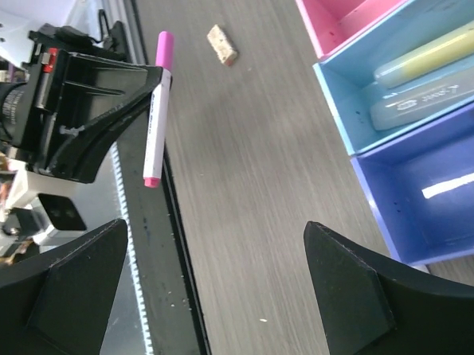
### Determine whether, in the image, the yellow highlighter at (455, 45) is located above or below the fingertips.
above

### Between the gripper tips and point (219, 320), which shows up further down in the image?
point (219, 320)

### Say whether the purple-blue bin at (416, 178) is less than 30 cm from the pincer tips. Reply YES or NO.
YES

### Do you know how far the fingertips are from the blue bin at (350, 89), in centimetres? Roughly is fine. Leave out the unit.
17

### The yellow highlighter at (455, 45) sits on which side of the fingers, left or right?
right

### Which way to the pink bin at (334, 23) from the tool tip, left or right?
right

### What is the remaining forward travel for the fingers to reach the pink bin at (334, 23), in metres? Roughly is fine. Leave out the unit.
0.20

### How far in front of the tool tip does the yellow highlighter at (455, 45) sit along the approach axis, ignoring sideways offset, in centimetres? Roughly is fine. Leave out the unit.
13

